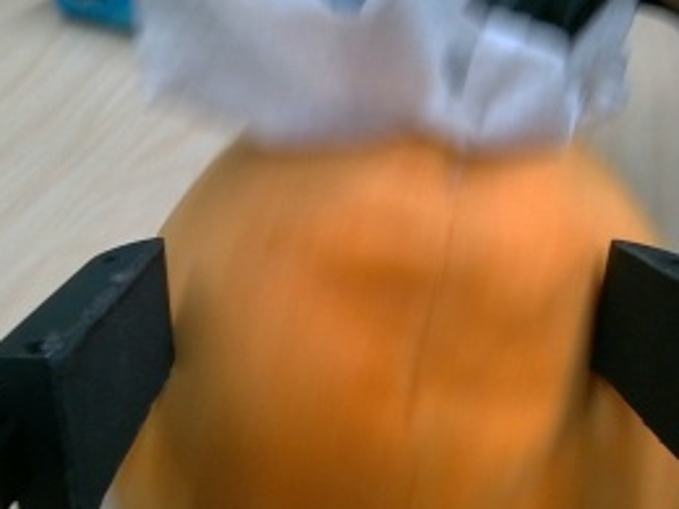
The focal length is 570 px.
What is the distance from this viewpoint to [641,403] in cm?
8.4

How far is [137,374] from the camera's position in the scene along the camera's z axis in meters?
0.080

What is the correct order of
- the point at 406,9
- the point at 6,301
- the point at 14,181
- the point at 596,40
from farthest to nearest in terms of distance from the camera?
the point at 14,181 → the point at 6,301 → the point at 596,40 → the point at 406,9

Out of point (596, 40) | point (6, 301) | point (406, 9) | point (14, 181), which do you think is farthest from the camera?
point (14, 181)

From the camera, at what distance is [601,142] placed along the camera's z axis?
281mm

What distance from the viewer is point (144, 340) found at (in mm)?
83

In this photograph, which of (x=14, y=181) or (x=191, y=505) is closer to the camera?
(x=191, y=505)

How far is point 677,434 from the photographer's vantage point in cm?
7.7

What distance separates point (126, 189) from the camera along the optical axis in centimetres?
23.8

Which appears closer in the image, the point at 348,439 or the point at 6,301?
the point at 348,439

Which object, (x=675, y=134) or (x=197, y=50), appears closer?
(x=197, y=50)

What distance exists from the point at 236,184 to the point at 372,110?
0.028 m

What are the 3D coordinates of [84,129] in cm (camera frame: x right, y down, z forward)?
(-12.0, -5.9, 26.2)

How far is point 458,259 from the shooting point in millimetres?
94

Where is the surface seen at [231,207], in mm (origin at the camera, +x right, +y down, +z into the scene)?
(-18, -8, 95)

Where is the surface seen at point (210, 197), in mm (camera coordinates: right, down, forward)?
(-23, -10, 101)

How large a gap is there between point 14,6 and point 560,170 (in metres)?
0.357

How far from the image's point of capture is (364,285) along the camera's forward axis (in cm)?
9.5

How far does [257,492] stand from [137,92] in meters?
0.248

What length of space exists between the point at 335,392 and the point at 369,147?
4.4 cm

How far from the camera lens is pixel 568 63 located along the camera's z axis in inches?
4.06

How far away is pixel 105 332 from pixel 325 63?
2.23 inches

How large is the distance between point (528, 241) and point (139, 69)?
0.263m
